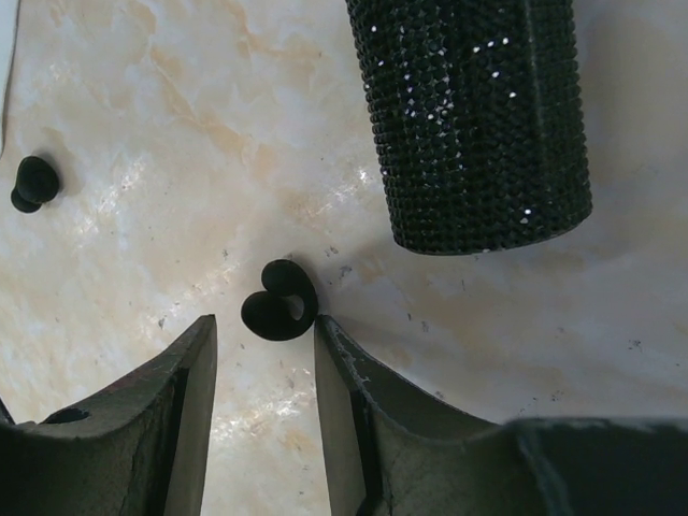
Fingertips: closer than 4 cm to the black glittery cylinder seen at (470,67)? (Y/N)
Answer:
N
Please tell me the depth of the black earbud seen at (267,317) as seen from the camera. Use cm.
Answer:
I'd estimate 14.6 cm.
